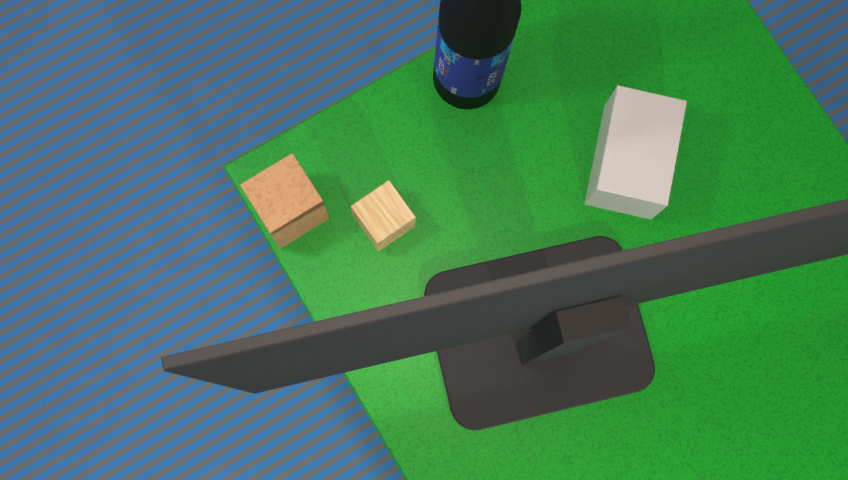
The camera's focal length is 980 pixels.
Relative to the camera, the block @ (383, 215) sits at a depth of 101.5 cm.
The segment joining the box @ (636, 152) and the monitor @ (522, 303) has a length of 41.3 cm.
In this image, the depth of the monitor @ (522, 303) is roughly 65.3 cm.
The distance between the lens and the surface at (673, 165) is 101.1 cm.
The range from the camera to the box @ (636, 152) is 101.3 cm.
Measured in 3D, the distance from the block @ (383, 215) to the surface at (563, 362) is 24.3 cm.
In this image, the depth of the surface at (563, 362) is roughly 103.0 cm.
